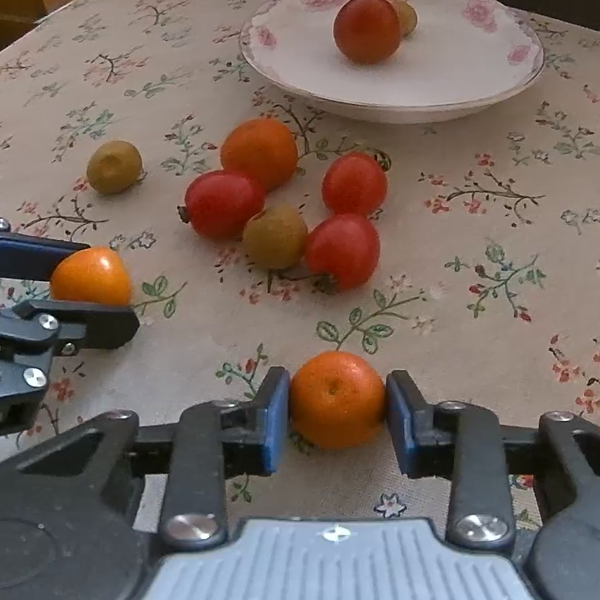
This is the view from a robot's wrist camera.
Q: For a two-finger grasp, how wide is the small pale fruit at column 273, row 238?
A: Approx. 2.6 cm
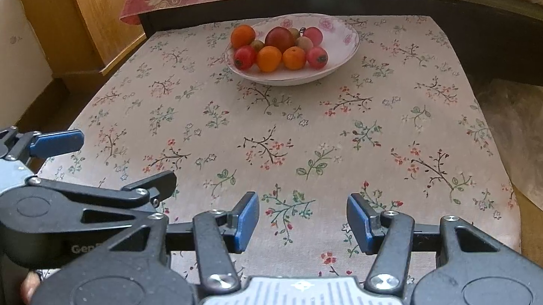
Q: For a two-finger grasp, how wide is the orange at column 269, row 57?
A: Approx. 3.4 cm
